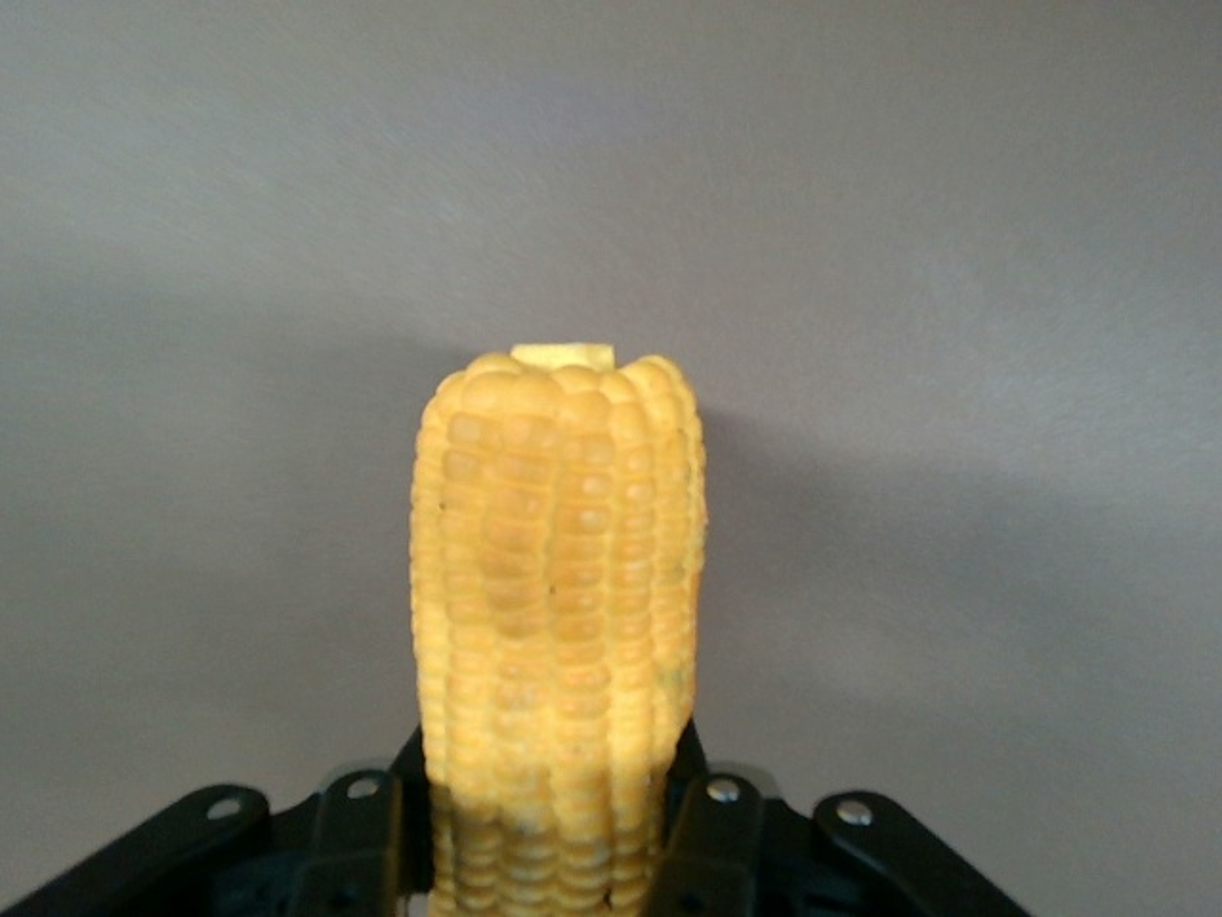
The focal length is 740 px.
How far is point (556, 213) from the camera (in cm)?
17.7
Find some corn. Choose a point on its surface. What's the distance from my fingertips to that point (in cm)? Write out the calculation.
Where the fingertips would meet: at (567, 730), depth ≈ 16.4 cm
Corn: at (558, 486), depth ≈ 10.8 cm
Ahead = object depth - fingertip depth = 10.8 - 16.4 = -5.6 cm
Right of the fingertips ≈ 0.2 cm
Down from the fingertips ≈ -5.6 cm
Total distance = sqrt(ahead^2 + right^2 + down^2) = sqrt((-5.6)^2 + 0.2^2 + (-5.6)^2) = 7.9 cm
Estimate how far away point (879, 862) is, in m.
0.098
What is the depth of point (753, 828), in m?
0.108
